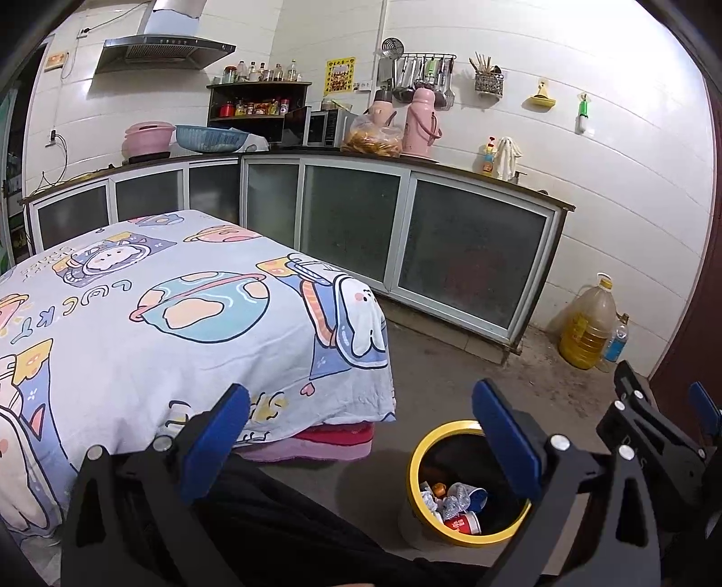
Query: What is the direct line distance between the cloth-covered tabletop at (135,325) and the point at (336,207)? I need it in cm. Roughly is fine. Answer in JSON.
Result: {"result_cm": 120}
Query: Work out how far the point at (416,362) is from the point at (496,253). I need it in cm. Roughly is fine. Answer in JSON.
Result: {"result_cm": 55}
Query: For this image, is the camera closer to the point at (416,362) or not, when compared with the cloth-covered tabletop at (135,325)? Answer in JSON.
Result: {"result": false}
Query: Looking at this photo, would you say the point at (496,253) is nearer to the camera than the point at (363,217)? Answer in JSON.
Result: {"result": true}
Query: Of the point at (336,207) and the point at (203,226), which is a longer way from the camera? Answer in JSON.
Result: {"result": "point at (336,207)"}
Query: What's the distance between the point at (366,252) and the point at (203,226)? I need it in cm. Roughly is fine. Answer in JSON.
Result: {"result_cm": 84}
Query: What's the straight distance from the point at (425,113) over to the point at (363,217)? I need it in cm. Roughly is fine. Answer in JSON.
Result: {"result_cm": 67}
